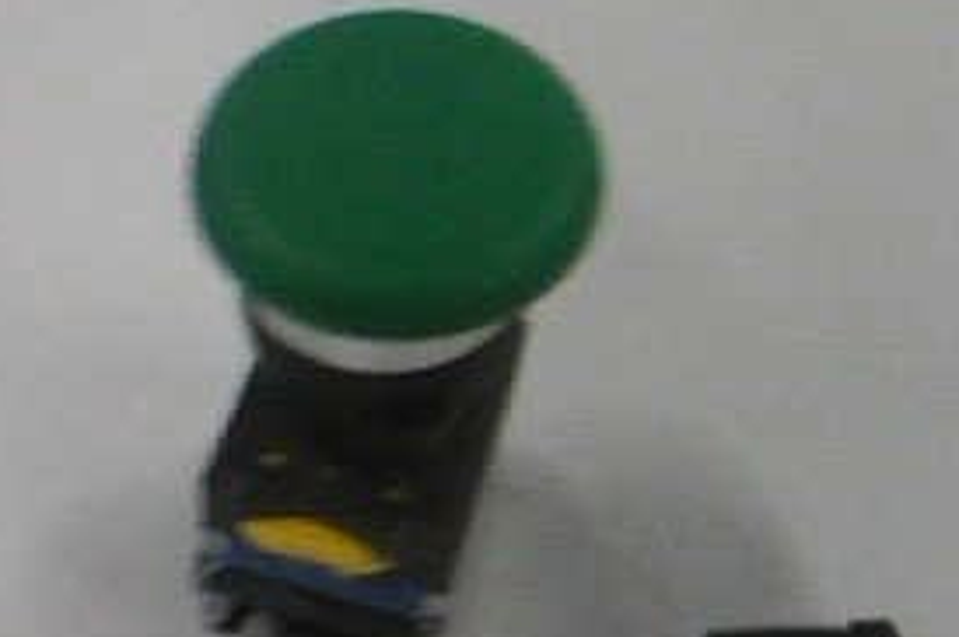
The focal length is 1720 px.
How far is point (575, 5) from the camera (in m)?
0.275
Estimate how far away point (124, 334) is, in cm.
23.4
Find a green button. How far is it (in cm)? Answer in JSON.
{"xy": [397, 173], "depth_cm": 15.6}
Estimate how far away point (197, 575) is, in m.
0.194
